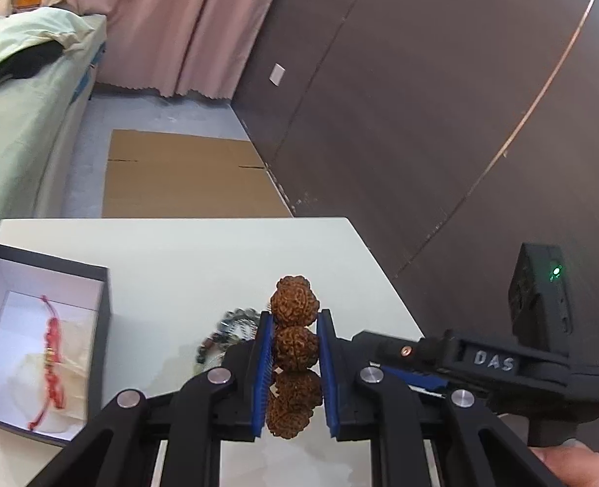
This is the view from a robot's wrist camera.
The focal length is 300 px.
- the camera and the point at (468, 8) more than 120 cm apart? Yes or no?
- No.
